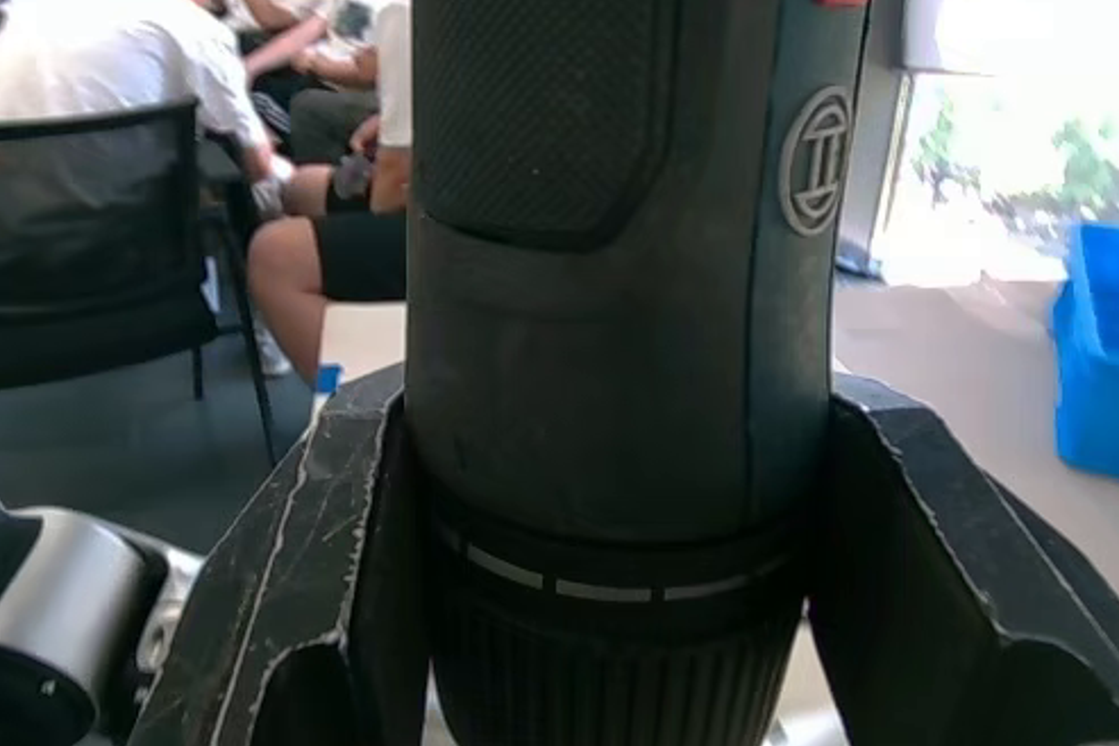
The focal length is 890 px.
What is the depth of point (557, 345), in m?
0.067
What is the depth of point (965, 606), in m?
0.060
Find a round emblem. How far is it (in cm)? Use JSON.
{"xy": [813, 155], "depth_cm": 6.6}
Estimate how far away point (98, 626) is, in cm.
30.8
